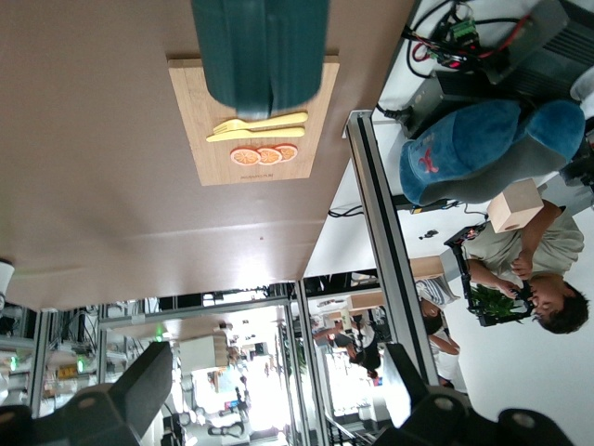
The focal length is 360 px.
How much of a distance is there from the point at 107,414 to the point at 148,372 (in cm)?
2.7

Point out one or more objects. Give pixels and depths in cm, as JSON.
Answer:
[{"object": "cup", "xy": [261, 51], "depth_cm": 18.8}]

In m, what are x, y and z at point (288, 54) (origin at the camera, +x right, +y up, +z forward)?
(-0.006, 0.094, 0.194)

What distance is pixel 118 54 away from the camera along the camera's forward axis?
463 millimetres

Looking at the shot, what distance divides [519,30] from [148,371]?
0.632 meters

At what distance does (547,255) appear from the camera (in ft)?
5.446

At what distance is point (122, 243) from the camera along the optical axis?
3.402 feet

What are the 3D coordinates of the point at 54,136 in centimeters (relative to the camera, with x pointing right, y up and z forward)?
(-40.2, 14.9, 58.3)

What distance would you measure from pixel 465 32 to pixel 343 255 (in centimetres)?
110.2

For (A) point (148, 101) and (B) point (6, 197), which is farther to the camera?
(B) point (6, 197)

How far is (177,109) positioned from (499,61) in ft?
1.657

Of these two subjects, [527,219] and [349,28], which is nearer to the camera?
[349,28]

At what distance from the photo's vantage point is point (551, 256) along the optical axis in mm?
1658

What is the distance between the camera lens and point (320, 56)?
0.706 ft

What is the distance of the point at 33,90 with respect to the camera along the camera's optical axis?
49.6cm

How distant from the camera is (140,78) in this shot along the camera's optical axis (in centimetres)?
50.5

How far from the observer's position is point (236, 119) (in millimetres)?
589

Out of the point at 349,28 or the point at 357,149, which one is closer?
the point at 349,28
